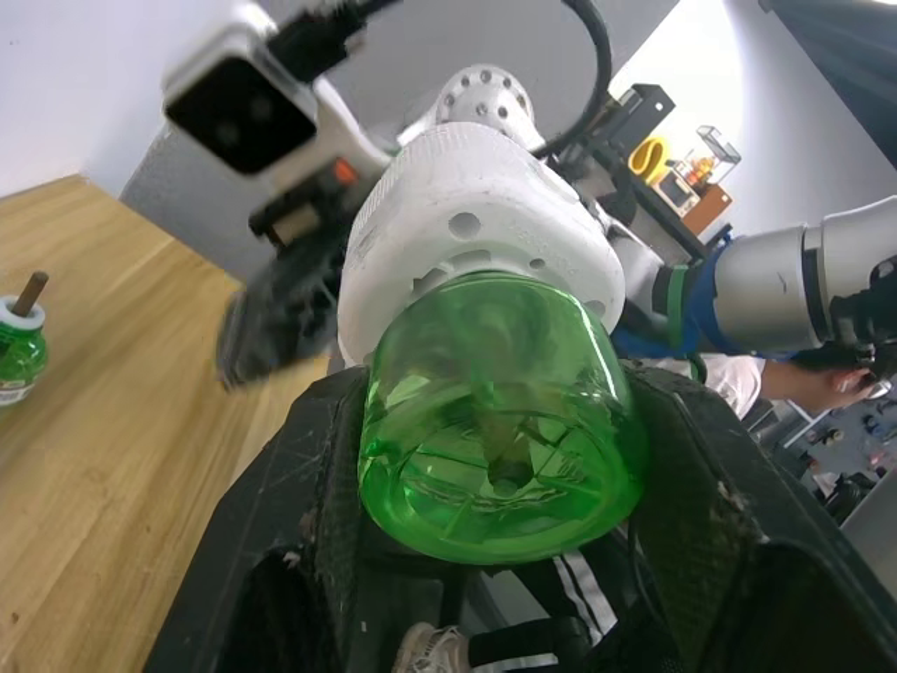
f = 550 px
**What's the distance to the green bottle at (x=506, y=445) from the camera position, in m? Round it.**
0.08

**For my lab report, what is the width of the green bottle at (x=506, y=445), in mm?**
42

